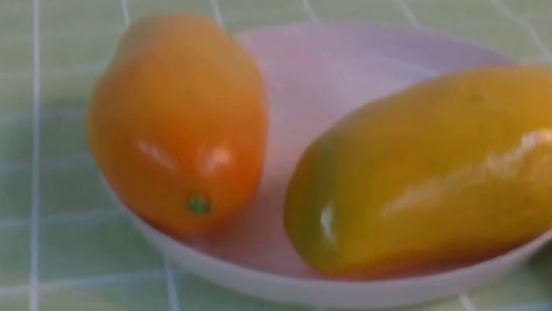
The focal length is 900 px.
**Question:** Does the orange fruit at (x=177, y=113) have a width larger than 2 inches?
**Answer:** yep

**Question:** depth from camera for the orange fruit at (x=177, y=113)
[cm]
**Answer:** 29.1 centimeters

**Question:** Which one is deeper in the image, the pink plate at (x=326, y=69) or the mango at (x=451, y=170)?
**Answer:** the pink plate

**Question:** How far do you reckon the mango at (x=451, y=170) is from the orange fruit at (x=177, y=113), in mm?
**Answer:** 87 millimeters

